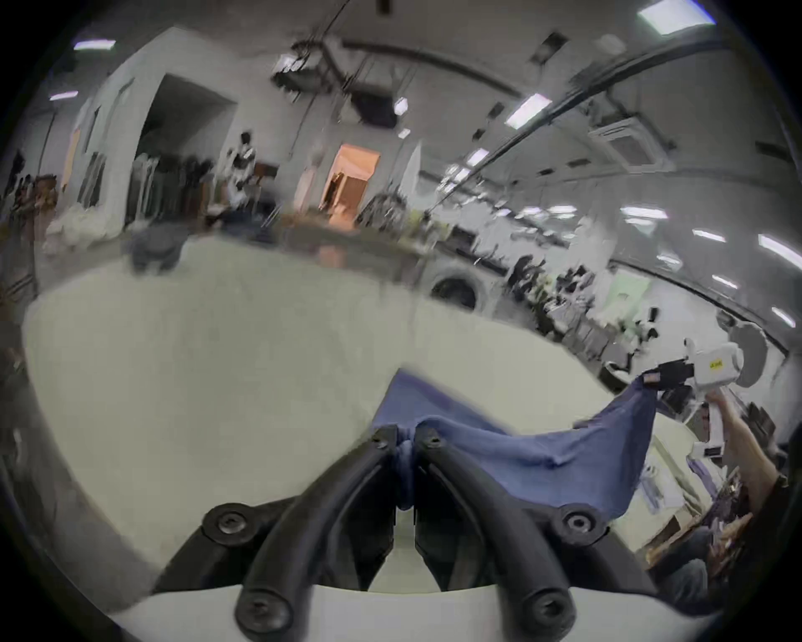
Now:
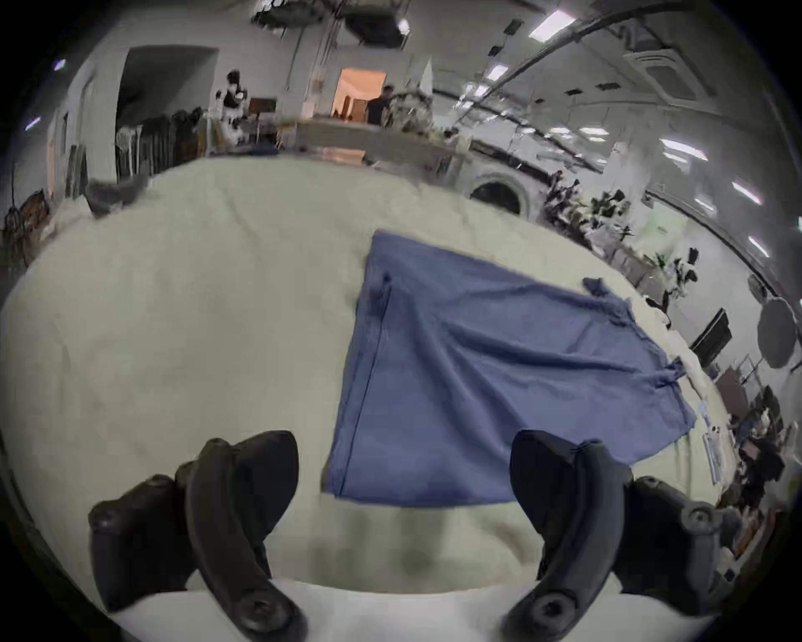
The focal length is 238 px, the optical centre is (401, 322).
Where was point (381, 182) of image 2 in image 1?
[353, 289]
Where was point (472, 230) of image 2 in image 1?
[413, 331]
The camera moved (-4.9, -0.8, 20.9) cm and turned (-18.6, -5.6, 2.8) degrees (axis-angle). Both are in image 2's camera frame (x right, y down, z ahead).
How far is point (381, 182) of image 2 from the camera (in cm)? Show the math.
Match in image 1: (353, 289)
Lens distortion: too large to triangulate
Estimated depth ~ 52.9 cm
